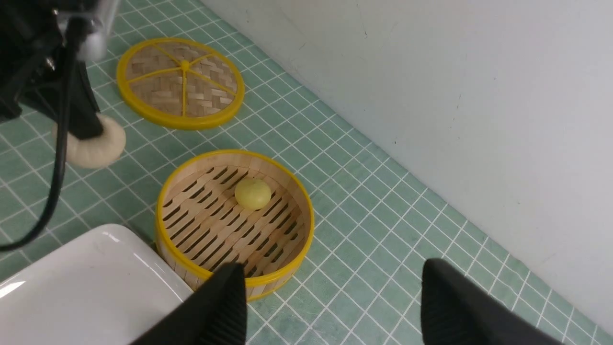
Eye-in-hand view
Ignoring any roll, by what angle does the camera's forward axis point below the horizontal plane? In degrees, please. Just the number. 47
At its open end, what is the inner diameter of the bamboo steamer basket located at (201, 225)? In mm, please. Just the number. 216
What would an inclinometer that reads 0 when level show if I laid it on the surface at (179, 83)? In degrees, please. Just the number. 13
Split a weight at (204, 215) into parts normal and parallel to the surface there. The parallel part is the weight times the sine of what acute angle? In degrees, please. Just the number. 1
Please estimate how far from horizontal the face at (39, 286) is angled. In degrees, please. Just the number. 25
